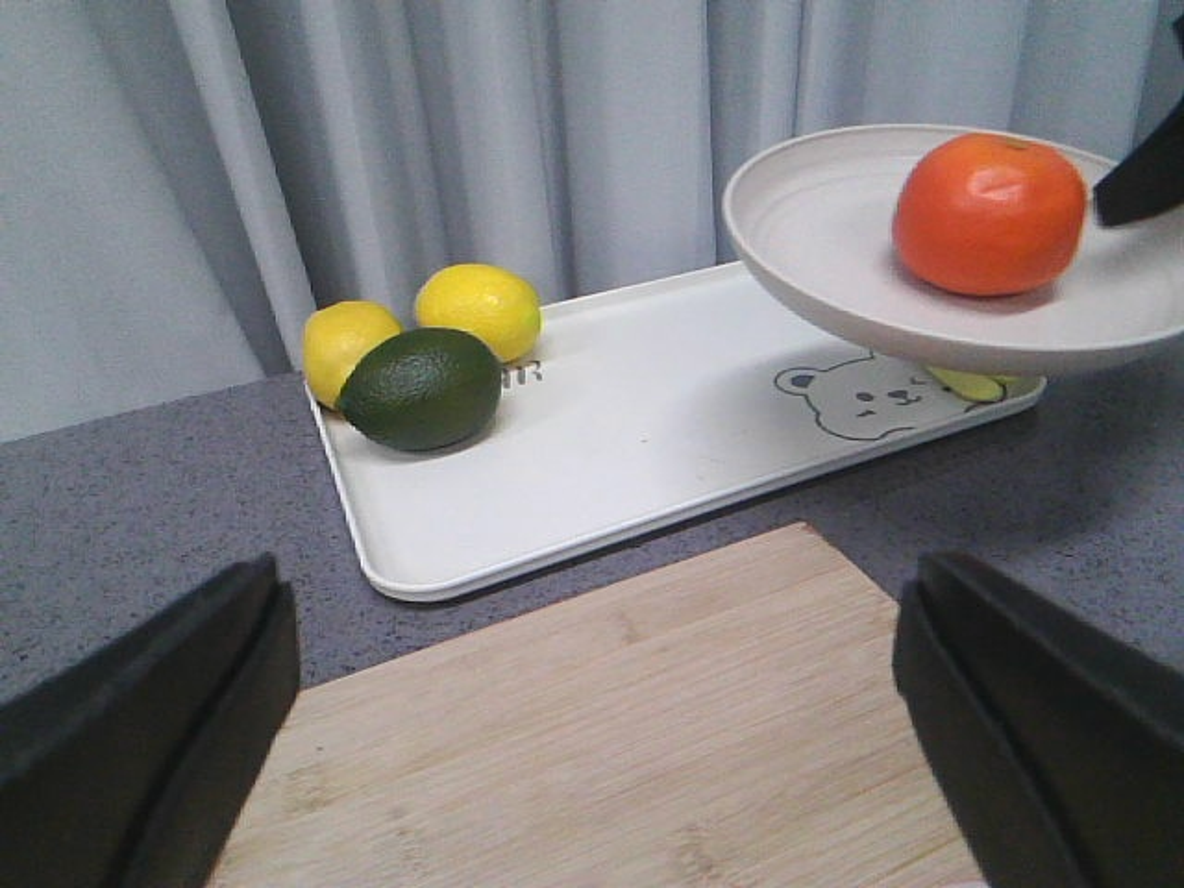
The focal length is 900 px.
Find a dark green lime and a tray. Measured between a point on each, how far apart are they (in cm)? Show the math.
Dark green lime: pixel (420, 393), depth ≈ 45.9 cm
Tray: pixel (672, 398), depth ≈ 52.6 cm
Offset across the image ≈ 13.3 cm
Depth offset = 52.6 − 45.9 = 6.7 cm
Straight-line distance = √(offset across the image² + depth offset²) = √(13.3² + 6.7²) = 14.9 cm
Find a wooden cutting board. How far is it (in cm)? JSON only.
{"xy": [692, 722], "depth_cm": 30.4}
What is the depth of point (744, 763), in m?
0.289
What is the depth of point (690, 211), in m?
0.694
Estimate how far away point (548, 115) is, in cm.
64.4
